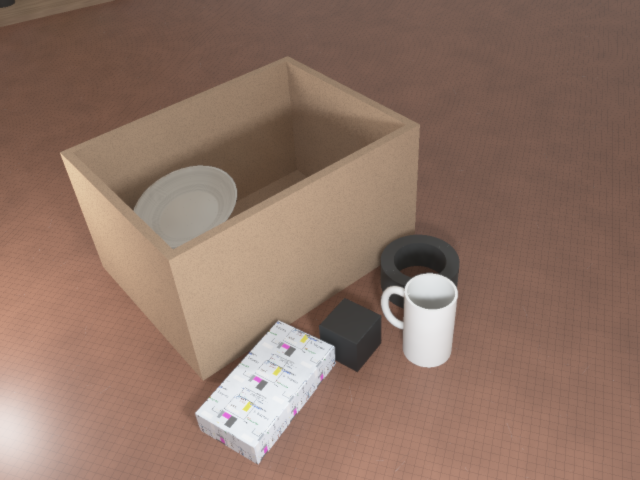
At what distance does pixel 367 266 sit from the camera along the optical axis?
3.326ft

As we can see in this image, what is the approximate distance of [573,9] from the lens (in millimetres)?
1693

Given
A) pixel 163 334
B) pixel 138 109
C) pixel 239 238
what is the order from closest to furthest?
pixel 239 238 → pixel 163 334 → pixel 138 109

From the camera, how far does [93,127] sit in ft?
4.580

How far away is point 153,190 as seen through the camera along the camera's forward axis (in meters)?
1.008

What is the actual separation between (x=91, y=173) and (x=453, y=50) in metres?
0.984

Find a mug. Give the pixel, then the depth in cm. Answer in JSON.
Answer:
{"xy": [425, 324], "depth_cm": 83.0}

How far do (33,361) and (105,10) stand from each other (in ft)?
4.117

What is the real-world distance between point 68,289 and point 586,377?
76.1cm

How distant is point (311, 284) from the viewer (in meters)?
0.942

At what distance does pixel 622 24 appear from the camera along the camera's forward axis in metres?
1.613

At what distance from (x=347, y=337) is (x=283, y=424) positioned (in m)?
0.134

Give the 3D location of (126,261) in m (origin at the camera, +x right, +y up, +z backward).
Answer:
(-0.266, -0.030, -0.916)

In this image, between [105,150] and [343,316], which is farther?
[105,150]

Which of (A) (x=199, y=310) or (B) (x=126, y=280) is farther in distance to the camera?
(B) (x=126, y=280)

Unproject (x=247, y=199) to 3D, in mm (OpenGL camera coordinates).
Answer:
(-128, 71, -1175)

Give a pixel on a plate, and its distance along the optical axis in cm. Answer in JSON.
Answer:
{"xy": [187, 203], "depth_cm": 99.8}

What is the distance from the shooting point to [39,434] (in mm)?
842

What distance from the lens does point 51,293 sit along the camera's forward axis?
1031 millimetres
